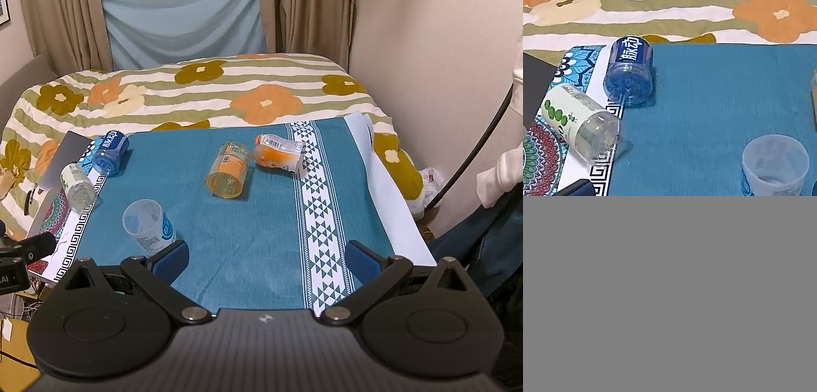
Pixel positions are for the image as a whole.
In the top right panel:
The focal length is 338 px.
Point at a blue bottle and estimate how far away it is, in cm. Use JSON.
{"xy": [629, 71], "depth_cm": 42.3}
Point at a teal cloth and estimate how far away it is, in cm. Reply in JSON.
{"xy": [719, 107], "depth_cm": 45.4}
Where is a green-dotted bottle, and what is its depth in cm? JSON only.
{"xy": [579, 121], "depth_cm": 35.9}
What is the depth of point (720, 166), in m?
0.39
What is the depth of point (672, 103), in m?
0.46
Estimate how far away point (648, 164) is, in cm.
39.1
